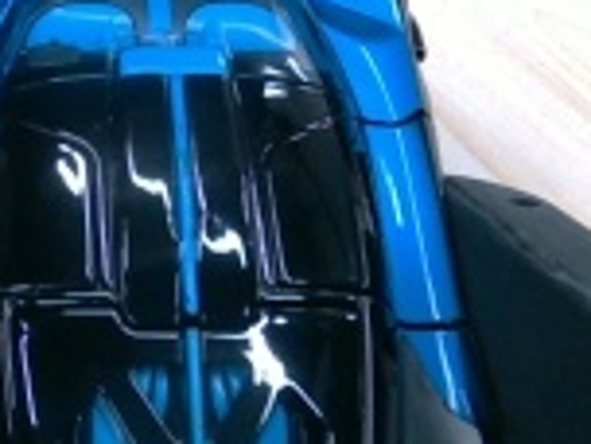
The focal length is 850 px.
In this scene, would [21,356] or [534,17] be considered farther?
[534,17]

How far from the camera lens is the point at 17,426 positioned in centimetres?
6.9

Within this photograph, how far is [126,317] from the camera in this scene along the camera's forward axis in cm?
7.3

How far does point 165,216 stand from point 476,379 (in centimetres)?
3.2

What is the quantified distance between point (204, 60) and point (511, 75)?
18.2cm

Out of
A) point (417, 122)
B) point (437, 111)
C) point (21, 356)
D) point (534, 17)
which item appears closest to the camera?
point (21, 356)

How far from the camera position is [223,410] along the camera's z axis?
0.072 metres

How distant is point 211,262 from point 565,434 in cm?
3.2

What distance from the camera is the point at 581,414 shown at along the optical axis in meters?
0.077

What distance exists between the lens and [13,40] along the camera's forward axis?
3.25 inches

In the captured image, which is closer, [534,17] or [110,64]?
[110,64]

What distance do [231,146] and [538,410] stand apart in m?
0.035

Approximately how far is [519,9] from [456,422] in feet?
0.674

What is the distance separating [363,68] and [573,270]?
2.8cm

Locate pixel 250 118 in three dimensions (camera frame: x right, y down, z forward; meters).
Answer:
(-0.005, -0.010, 0.083)

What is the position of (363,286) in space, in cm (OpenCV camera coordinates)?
(0.6, 0.6, 8.0)

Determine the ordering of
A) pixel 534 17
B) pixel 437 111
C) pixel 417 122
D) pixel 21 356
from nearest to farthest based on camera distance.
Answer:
pixel 21 356, pixel 417 122, pixel 437 111, pixel 534 17

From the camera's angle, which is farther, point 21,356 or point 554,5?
point 554,5

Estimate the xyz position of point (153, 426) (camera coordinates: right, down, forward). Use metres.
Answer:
(-0.012, 0.017, 0.071)

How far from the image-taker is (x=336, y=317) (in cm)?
7.8

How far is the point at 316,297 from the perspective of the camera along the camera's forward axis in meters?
0.078

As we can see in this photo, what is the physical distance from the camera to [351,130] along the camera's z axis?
0.087 meters

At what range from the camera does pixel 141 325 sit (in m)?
0.073
